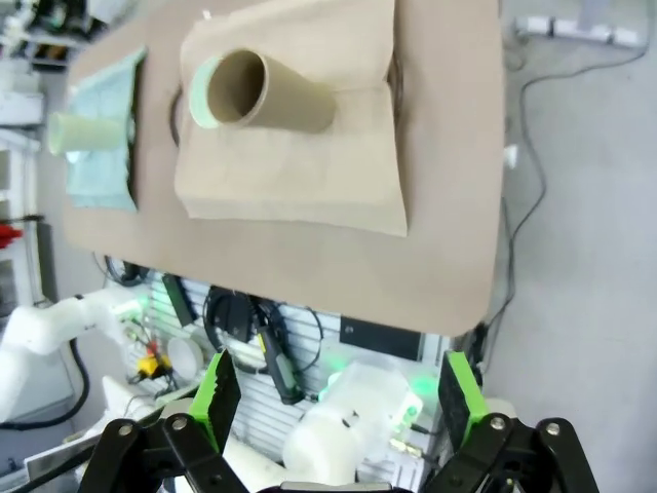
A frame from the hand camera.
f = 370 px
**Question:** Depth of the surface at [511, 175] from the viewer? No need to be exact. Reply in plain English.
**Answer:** Seen from the camera, the surface at [511, 175] lies at a depth of 46 inches.

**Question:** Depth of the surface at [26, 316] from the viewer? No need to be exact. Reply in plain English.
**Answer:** Seen from the camera, the surface at [26, 316] lies at a depth of 27 inches.

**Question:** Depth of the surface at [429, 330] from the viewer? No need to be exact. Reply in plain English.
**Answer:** Seen from the camera, the surface at [429, 330] lies at a depth of 18 inches.

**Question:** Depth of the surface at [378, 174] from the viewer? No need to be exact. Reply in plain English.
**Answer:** Seen from the camera, the surface at [378, 174] lies at a depth of 17 inches.

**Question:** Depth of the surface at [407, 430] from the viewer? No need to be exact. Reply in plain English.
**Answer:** Seen from the camera, the surface at [407, 430] lies at a depth of 23 inches.

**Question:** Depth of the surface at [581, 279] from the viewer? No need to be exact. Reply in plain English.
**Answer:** Seen from the camera, the surface at [581, 279] lies at a depth of 43 inches.

